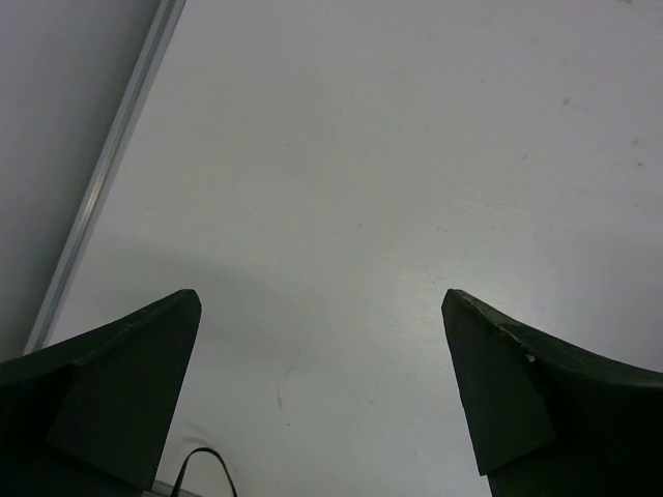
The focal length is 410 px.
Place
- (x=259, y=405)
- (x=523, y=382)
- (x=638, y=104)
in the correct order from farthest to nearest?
(x=638, y=104) → (x=259, y=405) → (x=523, y=382)

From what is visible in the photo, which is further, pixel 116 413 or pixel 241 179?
pixel 241 179

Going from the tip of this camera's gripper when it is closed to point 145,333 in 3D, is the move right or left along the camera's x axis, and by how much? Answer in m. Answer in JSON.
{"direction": "left", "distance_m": 0.045}

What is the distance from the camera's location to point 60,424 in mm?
76

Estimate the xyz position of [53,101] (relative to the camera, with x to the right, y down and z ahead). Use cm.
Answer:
(-32.5, -17.6, 46.3)

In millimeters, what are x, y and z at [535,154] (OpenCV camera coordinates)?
(222, -110, 444)

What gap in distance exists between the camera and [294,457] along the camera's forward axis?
41.4cm

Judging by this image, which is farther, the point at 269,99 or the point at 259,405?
the point at 269,99

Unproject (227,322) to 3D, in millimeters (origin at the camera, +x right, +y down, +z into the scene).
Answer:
(-114, 73, 433)

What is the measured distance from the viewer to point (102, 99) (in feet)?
1.686

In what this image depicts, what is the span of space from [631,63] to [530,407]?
54.4 centimetres

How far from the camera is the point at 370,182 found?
44.8 centimetres

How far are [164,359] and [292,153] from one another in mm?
364

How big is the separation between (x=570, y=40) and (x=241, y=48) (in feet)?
1.257

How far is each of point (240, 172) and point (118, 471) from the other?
0.389 metres

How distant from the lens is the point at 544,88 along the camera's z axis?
45.8 centimetres

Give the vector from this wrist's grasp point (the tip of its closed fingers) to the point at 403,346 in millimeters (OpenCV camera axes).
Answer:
(79, 81, 276)

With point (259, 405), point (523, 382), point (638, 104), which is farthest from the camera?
point (638, 104)

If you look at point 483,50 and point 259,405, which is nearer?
point 259,405

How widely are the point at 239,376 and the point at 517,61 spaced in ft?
1.544

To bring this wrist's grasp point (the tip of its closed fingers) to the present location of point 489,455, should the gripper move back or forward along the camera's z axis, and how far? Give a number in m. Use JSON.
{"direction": "back", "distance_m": 0.043}

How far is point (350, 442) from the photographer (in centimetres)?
41.5

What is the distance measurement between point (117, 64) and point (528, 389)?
0.603 metres

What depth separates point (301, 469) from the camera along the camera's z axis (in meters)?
0.413

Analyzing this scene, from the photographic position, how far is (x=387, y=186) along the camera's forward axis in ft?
1.465

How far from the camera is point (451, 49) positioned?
1.529 feet

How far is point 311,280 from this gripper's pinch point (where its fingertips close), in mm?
287
